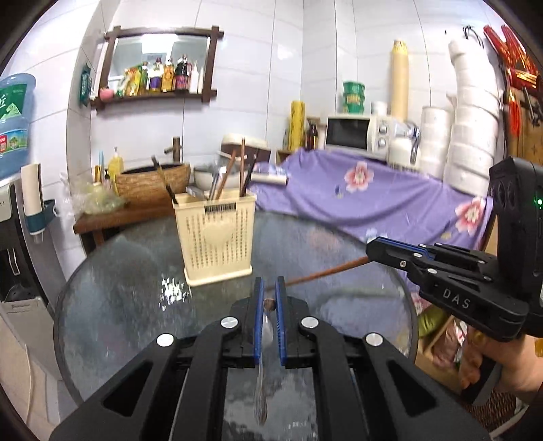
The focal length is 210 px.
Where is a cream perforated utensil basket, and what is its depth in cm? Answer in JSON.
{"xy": [216, 230], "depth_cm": 34.4}
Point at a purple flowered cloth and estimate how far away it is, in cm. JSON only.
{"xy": [368, 199], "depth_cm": 86.5}
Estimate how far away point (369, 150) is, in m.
0.971
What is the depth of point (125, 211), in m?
0.712
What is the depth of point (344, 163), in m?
1.041
